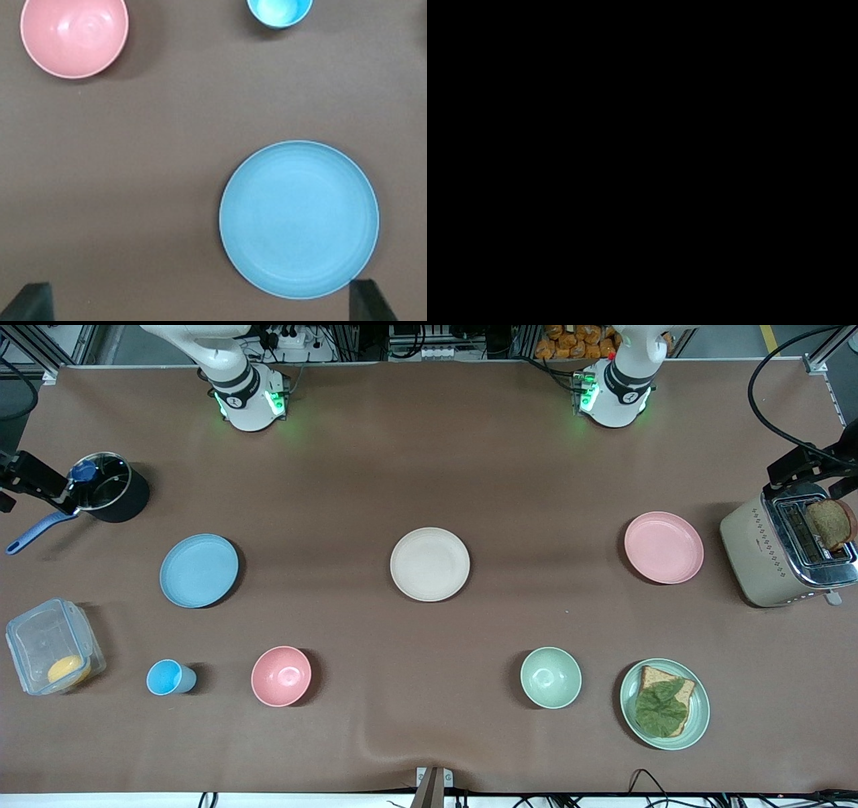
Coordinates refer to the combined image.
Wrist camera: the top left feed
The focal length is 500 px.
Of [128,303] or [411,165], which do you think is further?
[128,303]

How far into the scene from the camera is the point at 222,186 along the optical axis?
2.180 feet

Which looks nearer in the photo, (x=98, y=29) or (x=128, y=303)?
(x=98, y=29)

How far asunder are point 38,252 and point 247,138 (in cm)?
31.8

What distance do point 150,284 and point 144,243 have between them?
5.3 centimetres

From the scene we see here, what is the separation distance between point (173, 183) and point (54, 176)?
0.521ft

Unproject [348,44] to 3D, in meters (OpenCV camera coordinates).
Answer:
(0.175, -0.149, 0.631)

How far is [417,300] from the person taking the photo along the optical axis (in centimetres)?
65.3

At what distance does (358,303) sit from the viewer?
139 millimetres

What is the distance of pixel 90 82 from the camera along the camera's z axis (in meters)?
0.668

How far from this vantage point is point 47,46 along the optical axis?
62.7 cm

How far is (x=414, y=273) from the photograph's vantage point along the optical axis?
651 mm

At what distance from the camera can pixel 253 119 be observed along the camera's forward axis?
652 millimetres

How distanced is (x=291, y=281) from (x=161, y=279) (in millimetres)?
169

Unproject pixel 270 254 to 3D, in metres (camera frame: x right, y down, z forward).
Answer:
(0.074, 0.119, 0.663)

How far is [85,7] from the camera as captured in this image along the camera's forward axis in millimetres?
634
